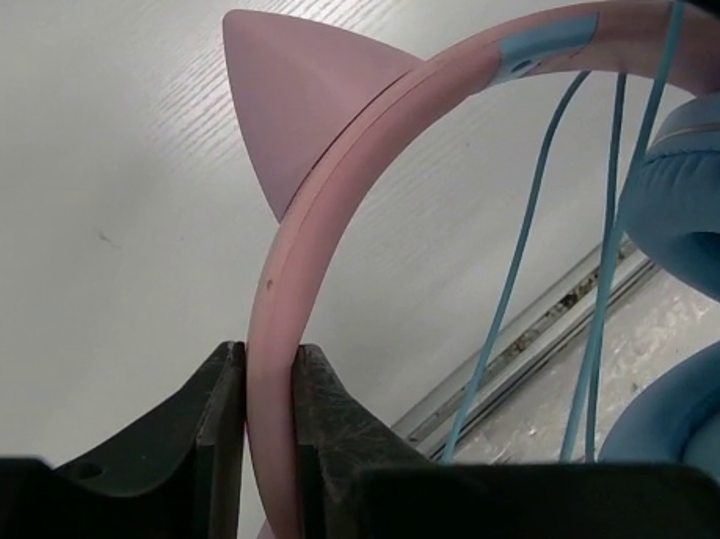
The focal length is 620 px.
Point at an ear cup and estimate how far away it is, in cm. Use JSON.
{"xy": [700, 212], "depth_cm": 14.6}
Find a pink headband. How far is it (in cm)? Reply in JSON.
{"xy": [333, 102], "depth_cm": 13.7}
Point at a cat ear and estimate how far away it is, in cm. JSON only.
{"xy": [301, 75], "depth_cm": 14.2}
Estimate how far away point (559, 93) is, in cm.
35.2
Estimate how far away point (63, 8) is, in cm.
34.8
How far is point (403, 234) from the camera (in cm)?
35.1
